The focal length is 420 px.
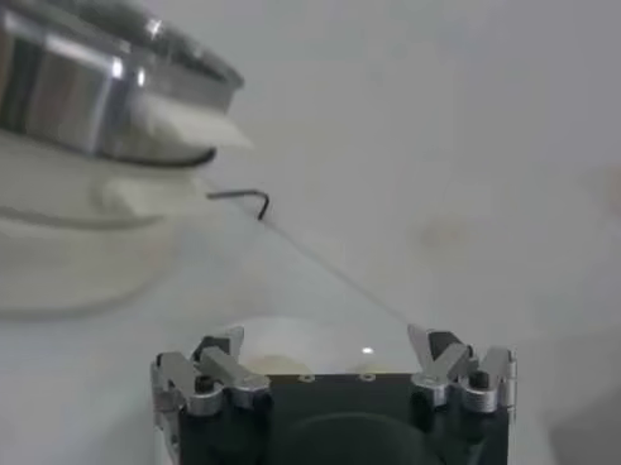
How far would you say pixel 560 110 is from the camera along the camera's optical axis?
521 mm

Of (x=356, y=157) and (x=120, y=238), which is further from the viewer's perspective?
(x=356, y=157)

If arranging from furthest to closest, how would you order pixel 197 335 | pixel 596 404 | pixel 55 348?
1. pixel 596 404
2. pixel 197 335
3. pixel 55 348

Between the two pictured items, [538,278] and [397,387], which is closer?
[397,387]

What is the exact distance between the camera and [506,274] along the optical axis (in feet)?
1.88

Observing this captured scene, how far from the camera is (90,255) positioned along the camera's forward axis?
1.038 ft

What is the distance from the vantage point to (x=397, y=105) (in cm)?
59.7

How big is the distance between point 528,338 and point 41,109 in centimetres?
60.8

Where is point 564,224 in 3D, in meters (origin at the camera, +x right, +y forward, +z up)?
(0.329, 0.537, 0.011)

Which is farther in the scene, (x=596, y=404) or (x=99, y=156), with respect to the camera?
(x=596, y=404)

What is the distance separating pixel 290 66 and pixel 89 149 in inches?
18.78

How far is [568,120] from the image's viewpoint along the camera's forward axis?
519 millimetres

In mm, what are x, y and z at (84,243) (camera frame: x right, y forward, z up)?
(-165, 300, -8)

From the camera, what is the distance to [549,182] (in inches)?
21.13

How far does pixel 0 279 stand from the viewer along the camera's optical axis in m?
0.29

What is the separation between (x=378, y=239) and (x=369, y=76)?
0.24 m

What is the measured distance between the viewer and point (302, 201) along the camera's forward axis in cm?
67.0

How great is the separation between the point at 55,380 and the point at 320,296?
0.36 meters

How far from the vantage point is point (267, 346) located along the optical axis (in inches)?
16.64

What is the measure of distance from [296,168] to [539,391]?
48.1cm

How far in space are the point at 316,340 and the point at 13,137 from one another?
0.36 m

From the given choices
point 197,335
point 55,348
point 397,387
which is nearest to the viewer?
point 397,387

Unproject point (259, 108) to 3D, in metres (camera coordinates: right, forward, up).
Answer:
(-0.082, 0.676, 0.201)
